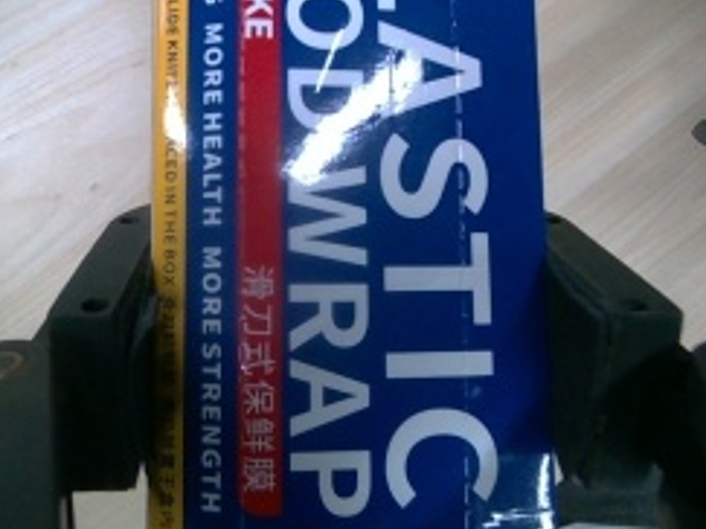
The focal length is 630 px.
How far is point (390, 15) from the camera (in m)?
0.089
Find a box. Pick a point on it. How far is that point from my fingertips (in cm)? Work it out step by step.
Where the fingertips would meet: at (324, 251), depth ~ 11.4 cm
Box: at (350, 248), depth ~ 8.5 cm
Ahead = object depth - fingertip depth = 8.5 - 11.4 = -2.9 cm
Right of the fingertips ~ 0.1 cm
Down from the fingertips ~ -0.2 cm
Total distance = sqrt(ahead**2 + right**2 + down**2) = sqrt((-2.9)**2 + 0.1**2 + (-0.2)**2) = 2.9 cm
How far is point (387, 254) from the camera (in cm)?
8.5
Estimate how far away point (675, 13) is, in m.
0.297
